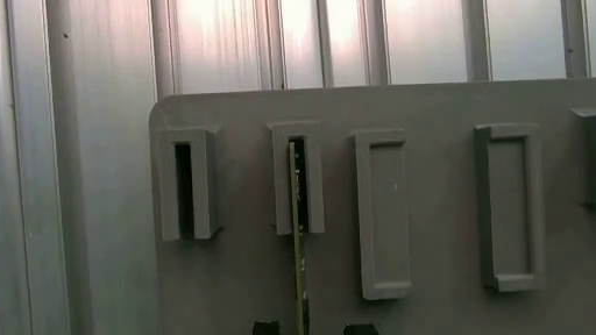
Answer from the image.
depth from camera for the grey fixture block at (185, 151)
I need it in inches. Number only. 5.9
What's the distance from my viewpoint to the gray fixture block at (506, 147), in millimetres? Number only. 161
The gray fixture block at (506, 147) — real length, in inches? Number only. 2.3
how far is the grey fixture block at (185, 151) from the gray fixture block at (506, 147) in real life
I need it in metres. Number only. 0.111
